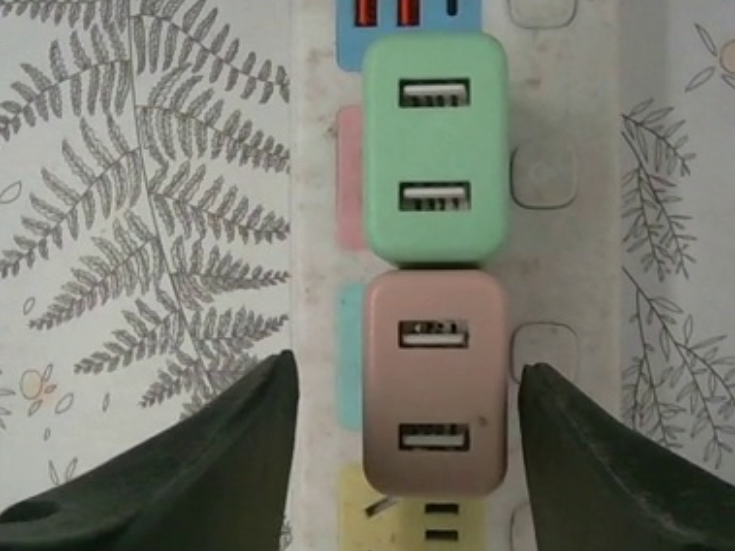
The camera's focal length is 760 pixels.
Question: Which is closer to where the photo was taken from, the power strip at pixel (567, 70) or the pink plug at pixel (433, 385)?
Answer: The pink plug

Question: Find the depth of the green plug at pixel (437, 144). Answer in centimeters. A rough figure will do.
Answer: 13cm

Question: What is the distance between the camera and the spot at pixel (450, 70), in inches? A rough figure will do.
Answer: 5in

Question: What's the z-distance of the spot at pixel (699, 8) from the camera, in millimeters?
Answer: 199mm

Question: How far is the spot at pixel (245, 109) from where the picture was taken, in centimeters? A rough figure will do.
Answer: 21cm

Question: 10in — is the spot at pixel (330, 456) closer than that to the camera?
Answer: Yes

